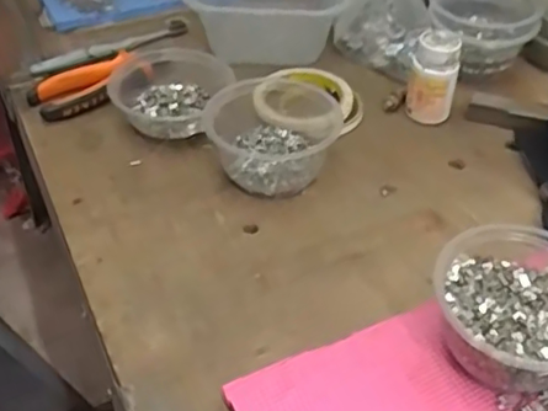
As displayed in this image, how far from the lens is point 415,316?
0.499 m

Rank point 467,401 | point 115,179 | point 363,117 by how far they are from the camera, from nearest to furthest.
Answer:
point 467,401 → point 115,179 → point 363,117

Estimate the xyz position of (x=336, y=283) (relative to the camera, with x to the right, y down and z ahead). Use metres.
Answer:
(0.048, 0.059, 0.534)

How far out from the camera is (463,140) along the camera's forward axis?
66.3 centimetres

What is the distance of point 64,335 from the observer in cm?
147.6

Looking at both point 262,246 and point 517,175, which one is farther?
point 517,175

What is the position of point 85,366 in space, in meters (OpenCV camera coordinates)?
(-0.395, 0.337, 1.500)

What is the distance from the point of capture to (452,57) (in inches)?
25.20

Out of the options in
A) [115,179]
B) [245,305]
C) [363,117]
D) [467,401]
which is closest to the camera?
[467,401]

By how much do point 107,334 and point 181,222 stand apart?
4.50 inches

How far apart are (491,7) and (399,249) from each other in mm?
384

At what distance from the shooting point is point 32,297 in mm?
1445

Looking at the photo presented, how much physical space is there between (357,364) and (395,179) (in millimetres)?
206

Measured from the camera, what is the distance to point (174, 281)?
536 millimetres

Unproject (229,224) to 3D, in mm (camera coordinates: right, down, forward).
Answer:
(-36, 16, 580)

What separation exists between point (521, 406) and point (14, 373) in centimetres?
71.2

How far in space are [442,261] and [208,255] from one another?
0.607 feet

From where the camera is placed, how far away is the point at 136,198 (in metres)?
0.602

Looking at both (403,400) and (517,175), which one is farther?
(517,175)

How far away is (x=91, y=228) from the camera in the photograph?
568 millimetres

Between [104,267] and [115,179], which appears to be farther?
[115,179]

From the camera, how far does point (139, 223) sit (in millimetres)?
577

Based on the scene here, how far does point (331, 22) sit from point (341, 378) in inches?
15.88
